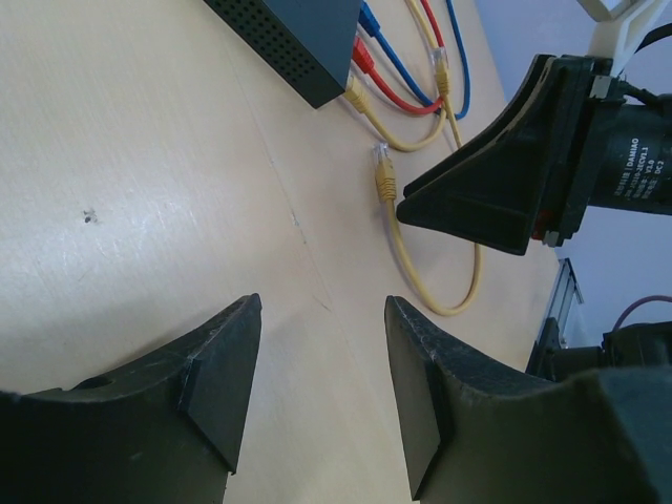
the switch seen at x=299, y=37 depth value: 0.220 m
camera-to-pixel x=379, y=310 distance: 0.267 m
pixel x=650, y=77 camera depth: 0.586 m
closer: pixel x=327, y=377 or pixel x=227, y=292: pixel x=227, y=292
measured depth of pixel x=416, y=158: 0.360 m
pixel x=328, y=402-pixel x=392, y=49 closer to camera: pixel x=328, y=402
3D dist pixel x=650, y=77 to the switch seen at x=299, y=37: 0.612 m
